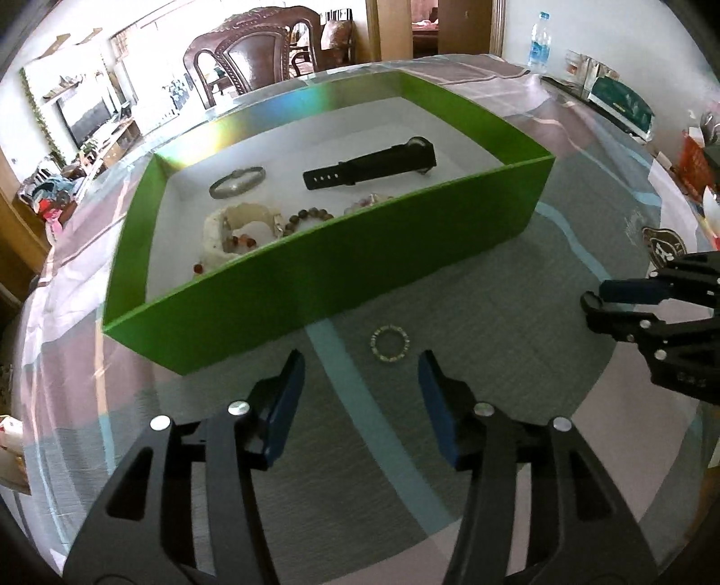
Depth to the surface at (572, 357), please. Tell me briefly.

The depth of the surface at (572, 357) is 134 mm.

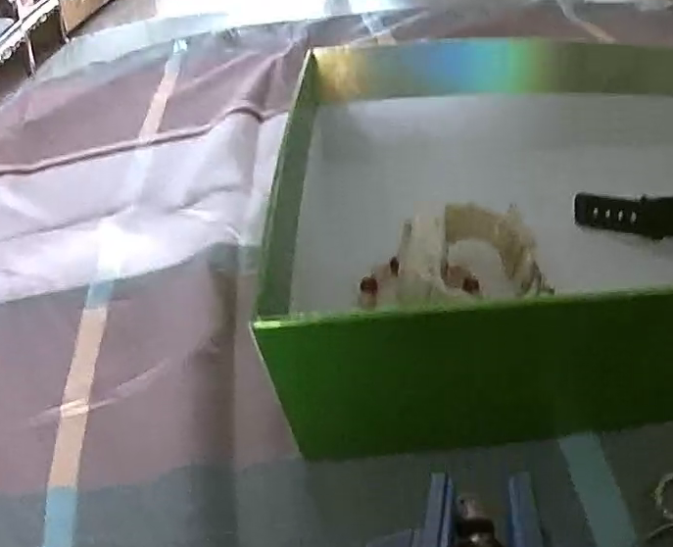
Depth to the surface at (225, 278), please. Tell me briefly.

The depth of the surface at (225, 278) is 291 mm.

